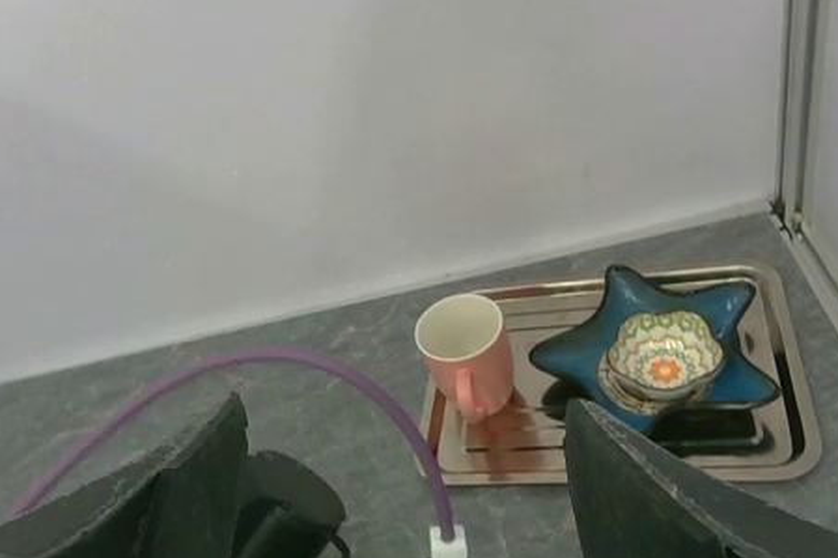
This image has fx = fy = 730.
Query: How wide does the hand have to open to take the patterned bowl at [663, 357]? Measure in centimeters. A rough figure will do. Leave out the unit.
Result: 10
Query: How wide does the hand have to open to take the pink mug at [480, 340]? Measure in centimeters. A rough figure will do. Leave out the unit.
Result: 7
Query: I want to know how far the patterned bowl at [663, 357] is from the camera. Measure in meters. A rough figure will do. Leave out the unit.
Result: 0.67
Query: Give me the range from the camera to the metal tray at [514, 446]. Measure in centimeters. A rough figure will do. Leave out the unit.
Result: 68
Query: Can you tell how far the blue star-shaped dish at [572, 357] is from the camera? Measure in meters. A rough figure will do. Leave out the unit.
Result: 0.69
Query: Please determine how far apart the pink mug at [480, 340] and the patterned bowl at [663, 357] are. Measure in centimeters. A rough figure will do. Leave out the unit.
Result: 17
